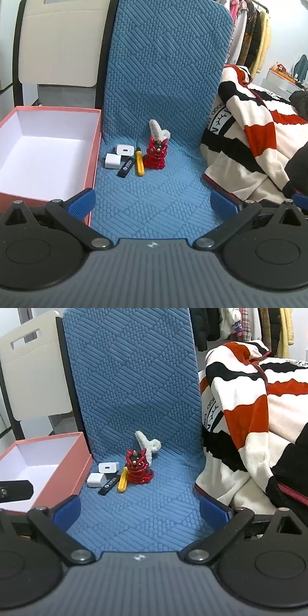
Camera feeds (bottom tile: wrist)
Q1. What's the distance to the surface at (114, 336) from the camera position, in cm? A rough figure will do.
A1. 43 cm

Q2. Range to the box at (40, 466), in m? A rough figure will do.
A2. 0.64 m

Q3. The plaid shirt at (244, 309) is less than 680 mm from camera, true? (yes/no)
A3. No

